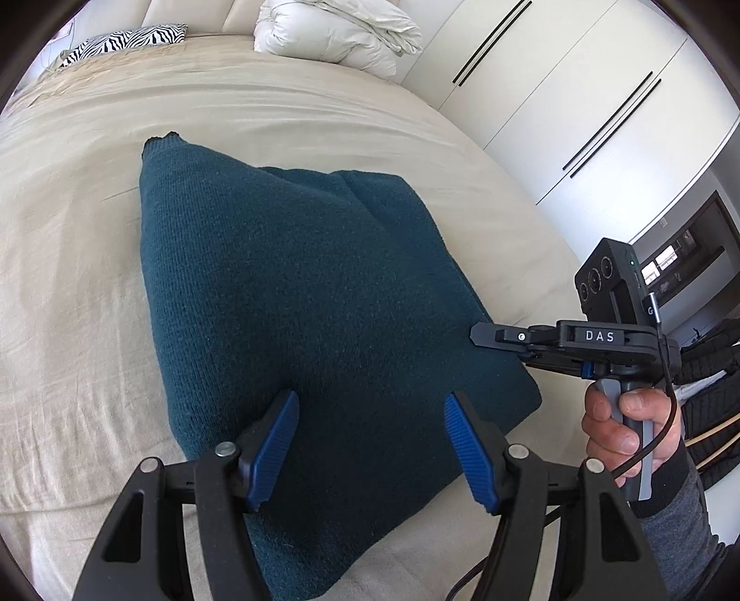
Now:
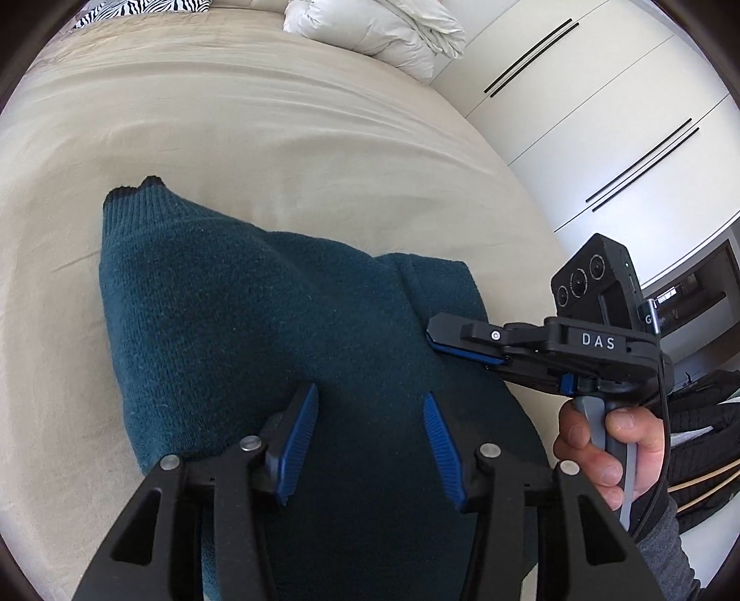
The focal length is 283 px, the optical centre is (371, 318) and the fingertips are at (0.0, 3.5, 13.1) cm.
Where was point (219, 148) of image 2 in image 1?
[212, 135]
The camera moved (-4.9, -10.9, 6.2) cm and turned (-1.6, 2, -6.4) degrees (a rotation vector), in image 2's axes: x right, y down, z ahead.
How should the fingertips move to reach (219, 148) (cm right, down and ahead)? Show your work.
In image 1: (212, 135)
Lens distortion: too large to triangulate
Estimated depth ~ 16.4 cm
Right of the camera ~ -11.6 cm
Down from the camera ~ -13.1 cm
Offset = (right, down, depth) - fingertips = (-11.6, -13.1, 16.4) - (0.0, 3.5, 13.1) = (-11.6, -16.6, 3.3) cm
If I closed now, would that point be between the fingertips? no
